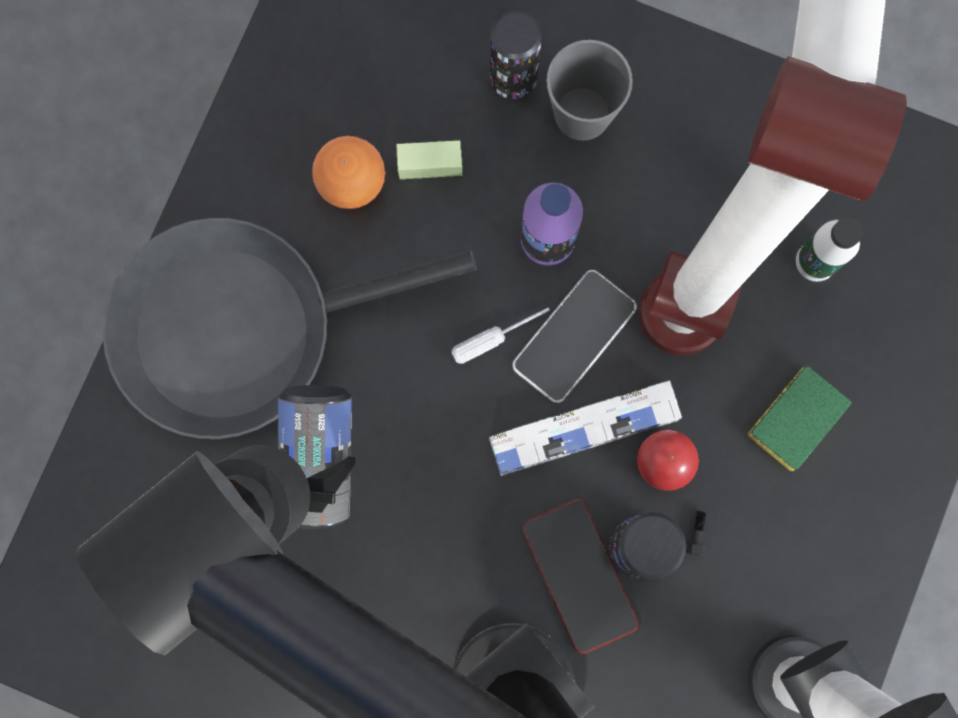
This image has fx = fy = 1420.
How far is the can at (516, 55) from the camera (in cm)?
147.8
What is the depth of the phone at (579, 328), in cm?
157.4
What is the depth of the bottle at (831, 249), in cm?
145.4
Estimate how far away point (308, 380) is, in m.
1.506
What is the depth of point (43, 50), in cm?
255.1
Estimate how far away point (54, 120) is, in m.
2.532
